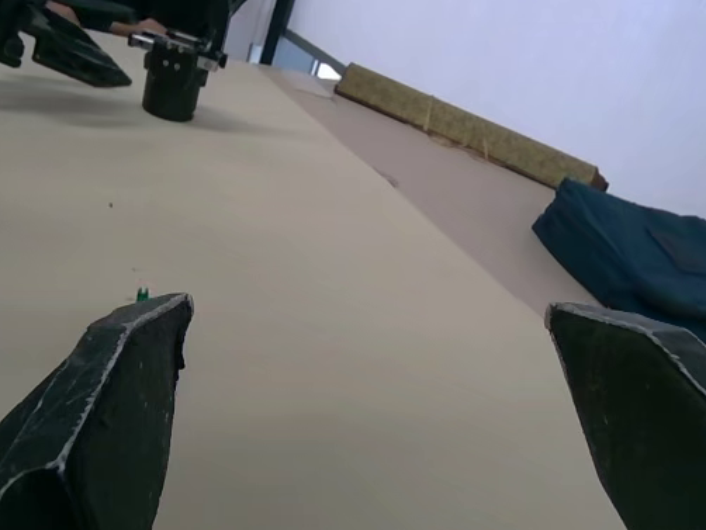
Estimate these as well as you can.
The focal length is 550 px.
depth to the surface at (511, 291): 16.9 inches
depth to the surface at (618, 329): 3.2 inches
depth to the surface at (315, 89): 31.1 inches
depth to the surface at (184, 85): 18.7 inches
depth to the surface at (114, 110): 17.9 inches
